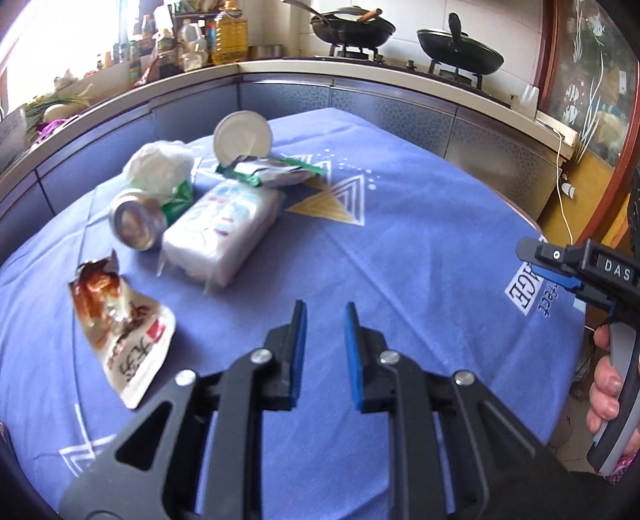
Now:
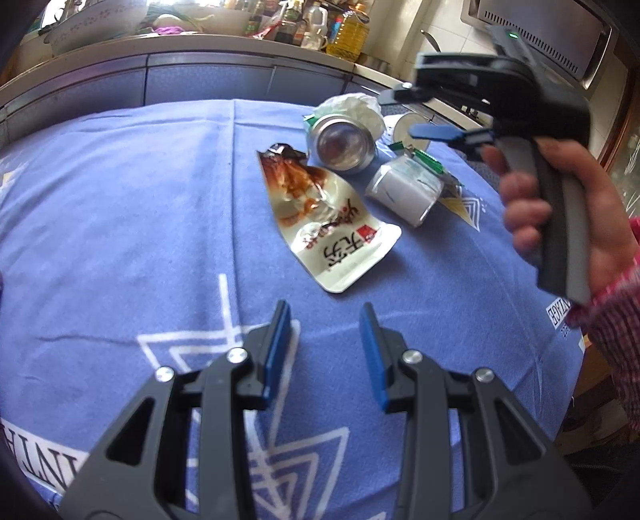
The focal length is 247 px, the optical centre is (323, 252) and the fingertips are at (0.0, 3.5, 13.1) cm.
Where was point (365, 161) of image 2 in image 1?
[159, 230]
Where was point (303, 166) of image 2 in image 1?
[105, 273]
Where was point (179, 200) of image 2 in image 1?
[51, 345]
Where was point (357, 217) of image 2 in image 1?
[148, 314]
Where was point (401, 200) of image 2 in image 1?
[193, 265]
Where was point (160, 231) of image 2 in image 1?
[48, 376]
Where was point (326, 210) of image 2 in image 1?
[115, 325]
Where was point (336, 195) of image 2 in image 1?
[122, 301]
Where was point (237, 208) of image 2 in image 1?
[76, 339]
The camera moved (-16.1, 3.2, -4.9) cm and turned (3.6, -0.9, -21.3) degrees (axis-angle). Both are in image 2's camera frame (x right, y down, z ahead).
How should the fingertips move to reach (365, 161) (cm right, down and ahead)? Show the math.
Match in image 1: (159, 230)
Lens distortion: too large to triangulate
Depth ≈ 22.9 cm
Right of the camera ≈ 4.1 cm
Down from the camera ≈ -8.9 cm
From the fingertips = (right, down, depth) − fingertips = (4.1, -8.9, 22.9) − (0.0, 3.5, 13.1) = (4.1, -12.4, 9.8) cm
Between the fingers? no
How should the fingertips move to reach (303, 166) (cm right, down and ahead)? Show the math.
Match in image 1: (105, 273)
Lens distortion: too large to triangulate
Depth ≈ 19.4 cm
Right of the camera ≈ -1.7 cm
Down from the camera ≈ -7.1 cm
From the fingertips = (right, down, depth) − fingertips = (-1.7, -7.1, 19.4) − (0.0, 3.5, 13.1) = (-1.7, -10.6, 6.3) cm
Between the fingers? no
